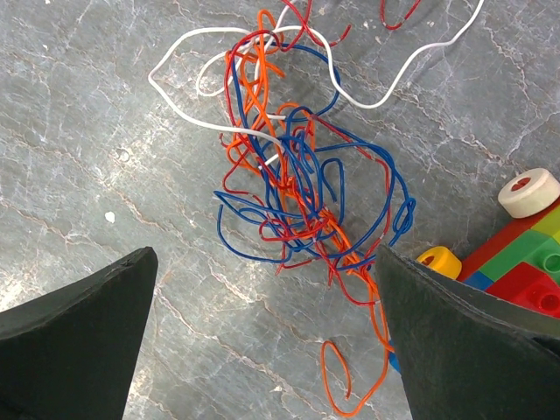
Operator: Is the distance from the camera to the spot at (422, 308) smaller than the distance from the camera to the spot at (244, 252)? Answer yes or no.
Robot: Yes
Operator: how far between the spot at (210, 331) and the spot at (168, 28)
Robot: Estimated: 19.1 cm.
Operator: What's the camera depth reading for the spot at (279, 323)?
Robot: About 24.3 cm.
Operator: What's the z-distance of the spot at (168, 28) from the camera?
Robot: Somewhere near 22.1 cm.
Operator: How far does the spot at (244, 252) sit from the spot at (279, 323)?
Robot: Just about 5.1 cm.
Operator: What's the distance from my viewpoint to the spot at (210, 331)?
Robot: That's 24.9 cm.
